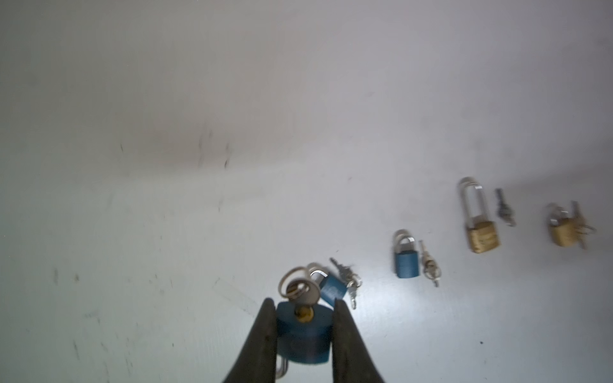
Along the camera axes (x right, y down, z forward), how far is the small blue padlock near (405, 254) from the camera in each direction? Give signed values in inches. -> [4.1, 2.4, 8.8]
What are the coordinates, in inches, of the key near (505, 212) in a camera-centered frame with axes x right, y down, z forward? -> [9.0, 0.9, 9.6]
